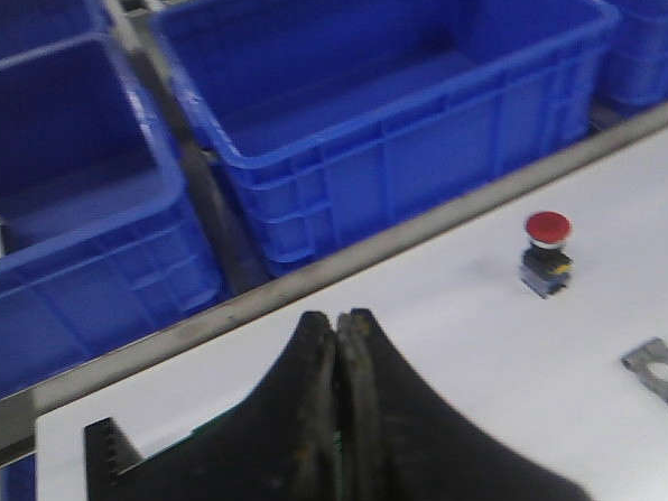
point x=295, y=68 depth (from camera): 76 centimetres.
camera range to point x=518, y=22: 67 centimetres.
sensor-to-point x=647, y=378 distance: 44 centimetres.
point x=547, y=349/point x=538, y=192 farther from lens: Point x=538, y=192.
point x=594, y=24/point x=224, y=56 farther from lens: Point x=224, y=56.
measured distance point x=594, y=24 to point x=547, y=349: 32 centimetres.
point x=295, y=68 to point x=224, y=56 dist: 10 centimetres.
